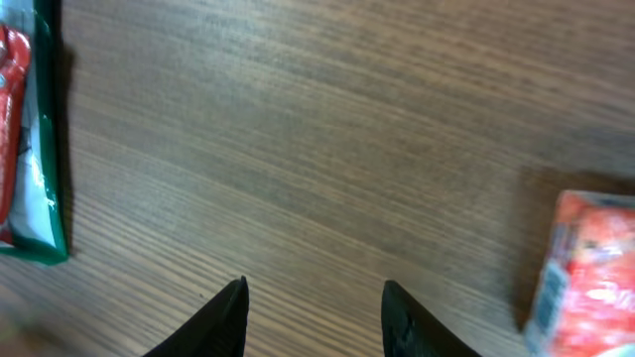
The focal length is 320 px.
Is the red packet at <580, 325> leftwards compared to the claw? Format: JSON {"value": false}
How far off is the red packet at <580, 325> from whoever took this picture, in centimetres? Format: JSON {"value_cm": 11.6}
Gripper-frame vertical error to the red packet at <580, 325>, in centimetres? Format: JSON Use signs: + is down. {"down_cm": 2.6}
